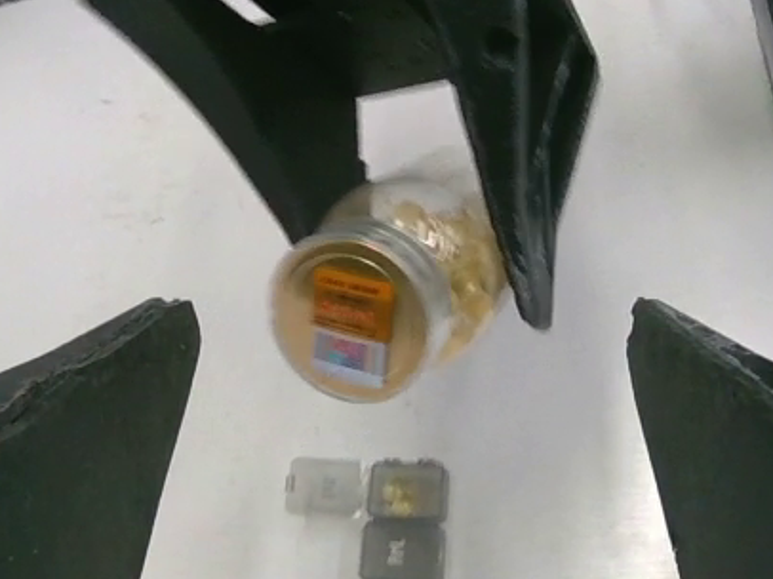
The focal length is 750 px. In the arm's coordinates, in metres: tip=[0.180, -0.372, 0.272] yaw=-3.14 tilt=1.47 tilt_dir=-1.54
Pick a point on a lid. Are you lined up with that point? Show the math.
Lid: pixel (360, 301)
Going straight down, the gripper lands at: (421, 339)
Offset right in the picture ≈ -0.012 m
Offset up in the picture ≈ 0.008 m
Picture right, in the arm's axes = (cos(yaw), sin(yaw)) = (cos(-3.14), sin(-3.14)) = (-1.000, -0.002)
Picture up, in the arm's axes = (-sin(yaw), cos(yaw)) = (0.002, -1.000)
Move = offset right · picture right + offset up · picture up = -0.012 · (-1.000, -0.002) + 0.008 · (0.002, -1.000) = (0.012, -0.008) m
Goal = tip + move = (0.180, -0.372) + (0.012, -0.008) = (0.192, -0.380) m
Distance to move = √(0.012² + (-0.008)²) = 0.014 m
Lined up (within 0.02 m)? 0.014 < 0.02, so yes
